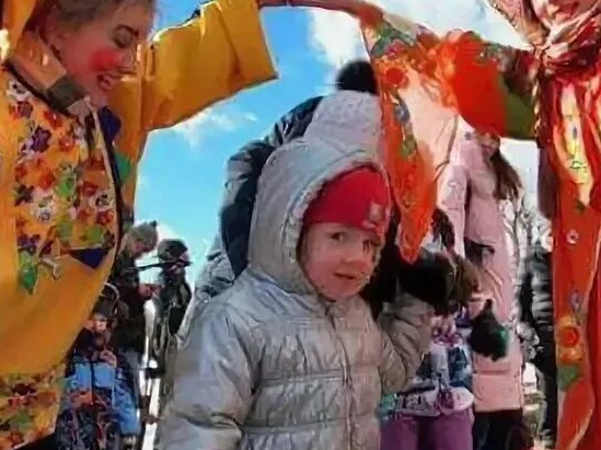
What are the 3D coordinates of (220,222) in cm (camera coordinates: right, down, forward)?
(-20, -1, 239)

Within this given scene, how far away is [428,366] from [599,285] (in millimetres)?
1220

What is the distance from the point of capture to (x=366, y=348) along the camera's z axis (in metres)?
2.18

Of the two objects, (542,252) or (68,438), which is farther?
(542,252)

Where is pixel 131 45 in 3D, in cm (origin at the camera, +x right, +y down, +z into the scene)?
(-34, -37, 195)

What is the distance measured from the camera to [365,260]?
2.14 m

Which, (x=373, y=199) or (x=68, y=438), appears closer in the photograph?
(x=373, y=199)

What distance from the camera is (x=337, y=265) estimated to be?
2.11 m

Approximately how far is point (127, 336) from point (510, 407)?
292 cm

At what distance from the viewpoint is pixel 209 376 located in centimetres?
197

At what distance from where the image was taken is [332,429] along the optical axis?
6.66 ft

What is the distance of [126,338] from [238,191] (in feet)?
12.6

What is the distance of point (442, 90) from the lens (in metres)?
2.26

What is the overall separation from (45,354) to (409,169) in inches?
36.1

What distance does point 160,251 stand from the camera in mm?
6829

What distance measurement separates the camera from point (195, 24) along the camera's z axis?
227 cm

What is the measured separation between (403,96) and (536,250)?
5.30 meters

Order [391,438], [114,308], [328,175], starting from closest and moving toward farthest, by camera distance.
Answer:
[328,175]
[391,438]
[114,308]

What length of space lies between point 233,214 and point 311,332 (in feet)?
1.38

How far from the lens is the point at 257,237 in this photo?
7.12 feet

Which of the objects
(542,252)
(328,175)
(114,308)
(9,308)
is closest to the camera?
(9,308)

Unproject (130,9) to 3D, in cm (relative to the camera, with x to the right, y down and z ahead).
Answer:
(-34, -44, 193)
